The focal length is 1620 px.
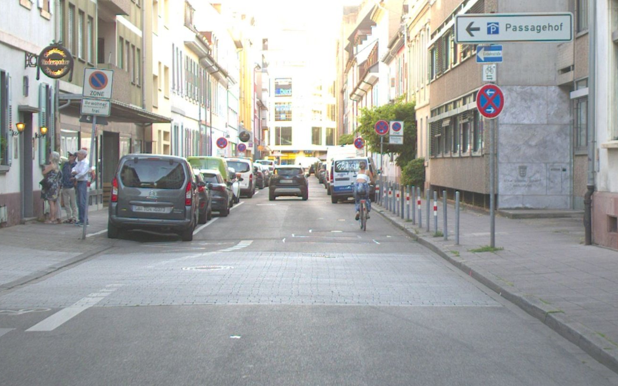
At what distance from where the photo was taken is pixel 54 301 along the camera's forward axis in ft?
61.5

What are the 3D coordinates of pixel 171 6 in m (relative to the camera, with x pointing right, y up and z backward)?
(-5.58, 7.53, -66.23)

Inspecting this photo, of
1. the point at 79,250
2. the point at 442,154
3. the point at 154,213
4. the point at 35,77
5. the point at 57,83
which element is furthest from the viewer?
the point at 442,154

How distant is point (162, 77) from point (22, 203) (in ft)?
95.9

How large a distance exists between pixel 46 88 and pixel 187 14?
40.7m

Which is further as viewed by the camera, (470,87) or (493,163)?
(470,87)

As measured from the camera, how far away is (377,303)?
722 inches

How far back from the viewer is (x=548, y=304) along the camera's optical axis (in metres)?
17.1

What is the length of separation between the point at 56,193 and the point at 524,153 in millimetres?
14305

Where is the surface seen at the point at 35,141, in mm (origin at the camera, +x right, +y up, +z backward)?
(-6142, 1152, -36637)

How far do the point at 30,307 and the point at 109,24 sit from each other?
31992 millimetres

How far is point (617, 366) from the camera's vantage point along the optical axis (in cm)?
1292

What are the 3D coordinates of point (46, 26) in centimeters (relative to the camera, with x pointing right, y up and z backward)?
(-616, 388, -3829)

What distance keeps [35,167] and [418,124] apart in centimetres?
3153

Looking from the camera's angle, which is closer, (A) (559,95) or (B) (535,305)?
(B) (535,305)

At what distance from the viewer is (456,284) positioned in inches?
827

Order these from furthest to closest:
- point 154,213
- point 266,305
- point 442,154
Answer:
1. point 442,154
2. point 154,213
3. point 266,305

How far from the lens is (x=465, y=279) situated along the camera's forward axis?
21.9m

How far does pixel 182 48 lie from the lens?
72.5m

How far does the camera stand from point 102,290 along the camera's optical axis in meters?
20.1

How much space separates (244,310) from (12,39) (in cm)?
1807

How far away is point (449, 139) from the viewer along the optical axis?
63269 millimetres
